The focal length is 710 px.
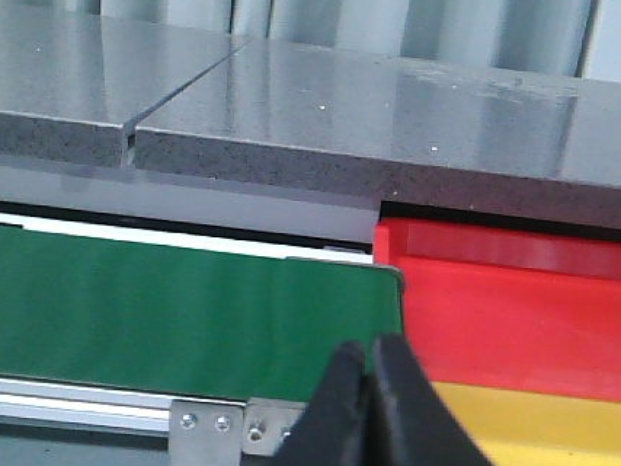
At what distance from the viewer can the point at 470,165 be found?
2.032ft

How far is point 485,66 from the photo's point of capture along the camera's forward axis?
3.951 ft

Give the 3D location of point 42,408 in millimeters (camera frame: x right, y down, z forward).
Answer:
(-119, 78, 337)

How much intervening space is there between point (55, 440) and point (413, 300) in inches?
11.19

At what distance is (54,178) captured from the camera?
2.136 feet

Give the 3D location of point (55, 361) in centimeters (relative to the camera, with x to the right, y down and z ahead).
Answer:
(-11.7, 5.9, 34.6)

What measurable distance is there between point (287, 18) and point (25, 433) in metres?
0.923

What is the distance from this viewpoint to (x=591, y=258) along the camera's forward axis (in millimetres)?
632

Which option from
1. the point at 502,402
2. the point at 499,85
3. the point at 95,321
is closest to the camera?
the point at 95,321

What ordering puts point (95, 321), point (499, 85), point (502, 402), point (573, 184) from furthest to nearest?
point (499, 85) > point (573, 184) > point (502, 402) > point (95, 321)

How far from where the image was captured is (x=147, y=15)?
1.241 meters

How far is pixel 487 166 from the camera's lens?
2.036ft

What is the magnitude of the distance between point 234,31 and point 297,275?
853mm

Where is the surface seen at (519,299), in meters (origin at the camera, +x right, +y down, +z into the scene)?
(0.175, 0.055, 0.591)

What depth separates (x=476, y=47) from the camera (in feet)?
3.983

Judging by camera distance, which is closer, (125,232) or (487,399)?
(487,399)

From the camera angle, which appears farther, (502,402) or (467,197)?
(467,197)

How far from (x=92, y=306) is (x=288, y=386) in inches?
4.77

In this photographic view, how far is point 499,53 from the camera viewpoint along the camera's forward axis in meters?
1.206

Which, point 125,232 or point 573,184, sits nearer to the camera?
point 573,184

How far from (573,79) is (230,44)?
569 millimetres

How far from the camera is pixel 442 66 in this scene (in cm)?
114.0

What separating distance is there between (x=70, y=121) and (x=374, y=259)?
0.281m
